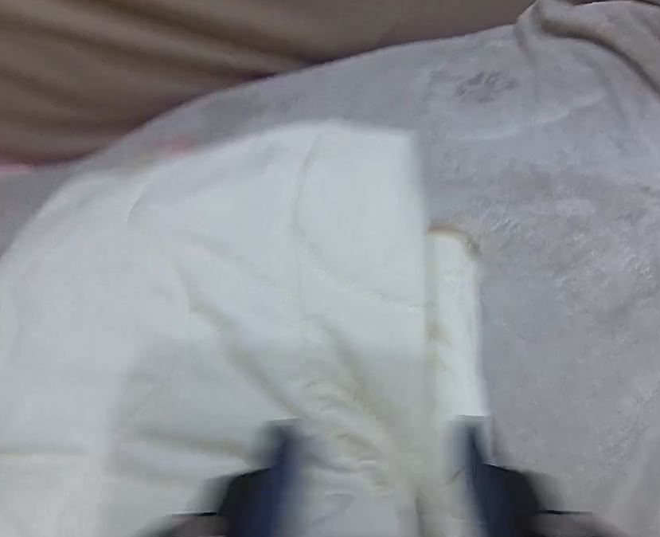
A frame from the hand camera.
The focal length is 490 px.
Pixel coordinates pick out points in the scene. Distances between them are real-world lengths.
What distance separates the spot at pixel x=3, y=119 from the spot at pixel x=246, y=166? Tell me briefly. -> About 24.8 in.
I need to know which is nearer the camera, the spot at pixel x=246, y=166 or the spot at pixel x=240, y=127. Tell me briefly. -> It's the spot at pixel x=246, y=166.
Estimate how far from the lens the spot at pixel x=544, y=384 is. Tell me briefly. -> That's 8.3 in.
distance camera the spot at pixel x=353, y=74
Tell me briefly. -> About 22.0 in from the camera.
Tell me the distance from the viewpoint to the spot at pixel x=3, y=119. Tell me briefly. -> Estimated at 23.4 in.
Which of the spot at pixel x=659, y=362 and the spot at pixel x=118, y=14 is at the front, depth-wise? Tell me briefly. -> The spot at pixel x=659, y=362, by the look of it.
